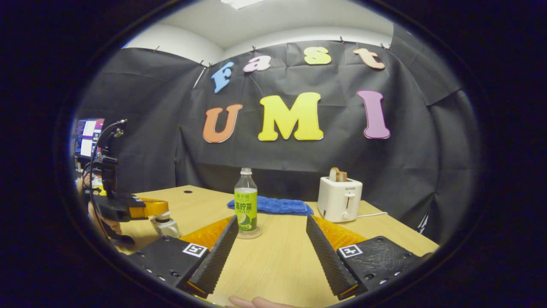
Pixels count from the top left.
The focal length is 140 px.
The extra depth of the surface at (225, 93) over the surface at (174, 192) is 311 mm.
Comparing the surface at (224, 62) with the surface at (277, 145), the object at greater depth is the surface at (224, 62).
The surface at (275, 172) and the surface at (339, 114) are 471 mm apart.
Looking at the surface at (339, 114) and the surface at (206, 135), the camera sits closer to the surface at (339, 114).
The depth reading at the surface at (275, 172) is 705 mm.
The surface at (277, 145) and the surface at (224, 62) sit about 1272 mm from each other.
